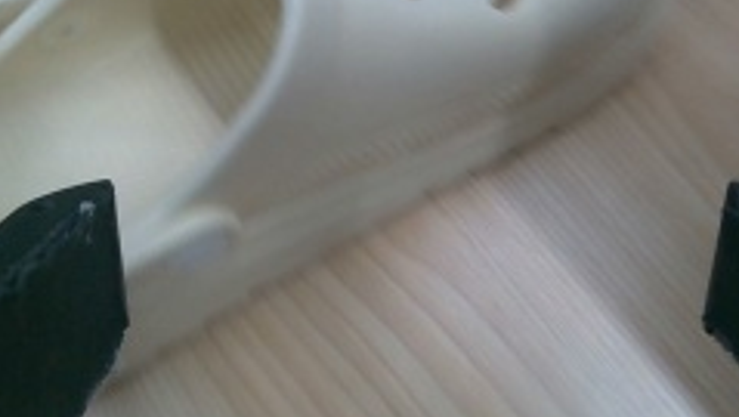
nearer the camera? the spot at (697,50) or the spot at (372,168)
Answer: spot at (372,168)
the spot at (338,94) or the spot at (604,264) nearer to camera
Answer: spot at (338,94)
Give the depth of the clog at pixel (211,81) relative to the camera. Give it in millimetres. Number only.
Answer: 220
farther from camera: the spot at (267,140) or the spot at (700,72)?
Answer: spot at (700,72)
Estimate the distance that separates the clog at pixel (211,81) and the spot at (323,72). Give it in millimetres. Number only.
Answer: 76
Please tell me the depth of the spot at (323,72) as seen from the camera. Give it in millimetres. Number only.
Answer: 157
